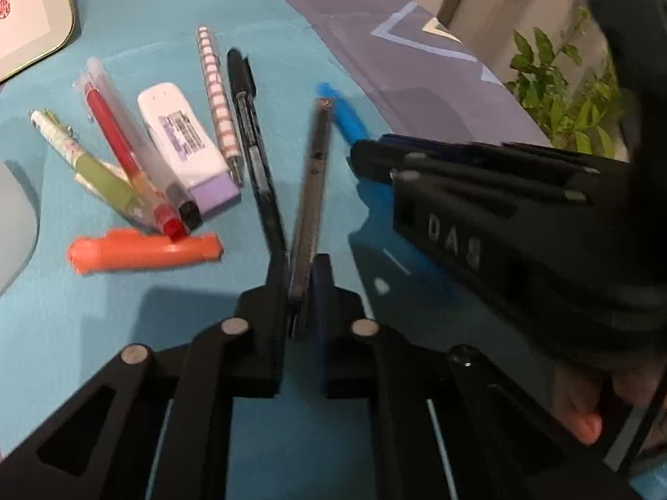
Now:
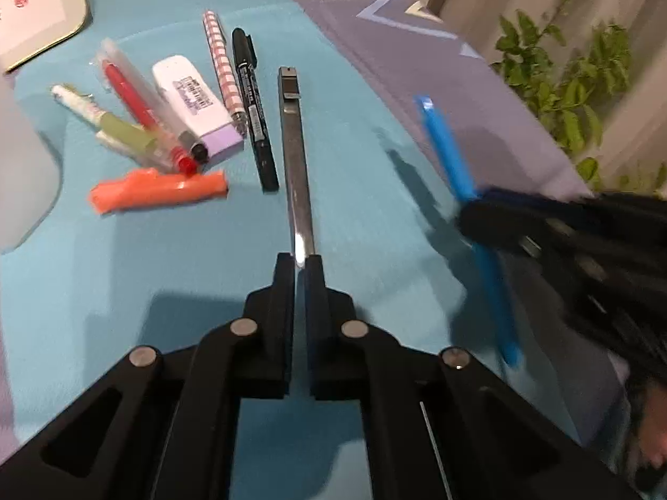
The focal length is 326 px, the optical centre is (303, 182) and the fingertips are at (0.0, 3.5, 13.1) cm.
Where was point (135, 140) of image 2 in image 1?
[114, 194]
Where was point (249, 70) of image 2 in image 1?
[249, 102]
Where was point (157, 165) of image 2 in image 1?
[139, 225]
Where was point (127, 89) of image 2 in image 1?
[109, 123]
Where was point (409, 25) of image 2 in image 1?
[426, 45]
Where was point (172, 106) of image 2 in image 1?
[158, 149]
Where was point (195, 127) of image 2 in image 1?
[184, 177]
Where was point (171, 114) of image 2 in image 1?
[157, 159]
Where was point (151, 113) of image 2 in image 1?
[134, 157]
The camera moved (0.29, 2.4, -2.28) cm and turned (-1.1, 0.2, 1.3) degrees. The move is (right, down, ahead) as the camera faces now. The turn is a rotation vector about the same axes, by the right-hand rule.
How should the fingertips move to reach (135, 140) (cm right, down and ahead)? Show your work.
Match in image 1: (114, 194)
Lens distortion: too large to triangulate
Depth by eye ≈ 14.0 cm
Right of the camera ≈ -8.1 cm
Down from the camera ≈ -2.0 cm
From the fingertips = (right, down, depth) - fingertips = (-8.1, -2.0, 14.0) - (0.0, 3.5, 13.1) = (-8.1, -5.5, 0.9) cm
Between the fingers? no
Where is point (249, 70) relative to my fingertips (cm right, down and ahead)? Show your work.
Match in image 1: (249, 102)
Lens distortion: too large to triangulate
Depth by eye ≈ 19.4 cm
Right of the camera ≈ -3.4 cm
Down from the camera ≈ -7.0 cm
From the fingertips = (right, down, depth) - fingertips = (-3.4, -7.0, 19.4) - (0.0, 3.5, 13.1) = (-3.4, -10.5, 6.3) cm
Between the fingers? no
